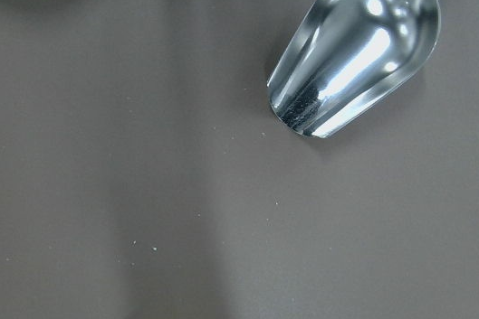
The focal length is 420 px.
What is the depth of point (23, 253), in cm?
39.4
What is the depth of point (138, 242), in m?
0.386
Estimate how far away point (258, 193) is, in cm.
37.6
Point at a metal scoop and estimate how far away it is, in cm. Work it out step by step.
Location: (368, 34)
Edges: (315, 2), (412, 75)
Apparent size = √((412 − 315)² + (75 − 2)²) = 121 px
Real size ≈ 9.8 cm
Distance from the camera = focal length × real size / apparent size = 420 × 9.8 / 121 = 34.0 cm
